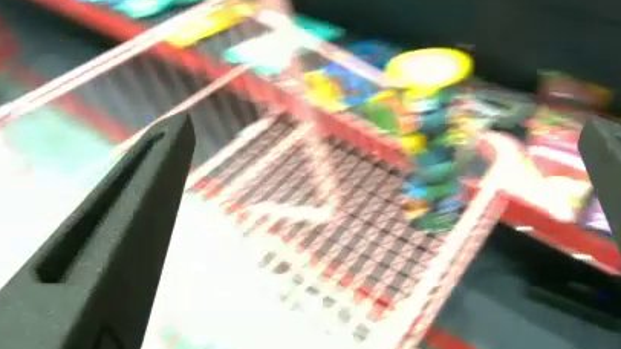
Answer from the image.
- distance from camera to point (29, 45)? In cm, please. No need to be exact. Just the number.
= 215
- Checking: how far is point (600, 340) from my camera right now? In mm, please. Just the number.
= 964
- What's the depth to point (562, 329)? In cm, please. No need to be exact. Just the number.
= 99
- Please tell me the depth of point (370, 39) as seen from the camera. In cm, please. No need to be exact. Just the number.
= 107
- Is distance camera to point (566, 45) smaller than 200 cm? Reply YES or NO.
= YES.
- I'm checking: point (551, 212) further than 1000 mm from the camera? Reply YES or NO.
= NO.
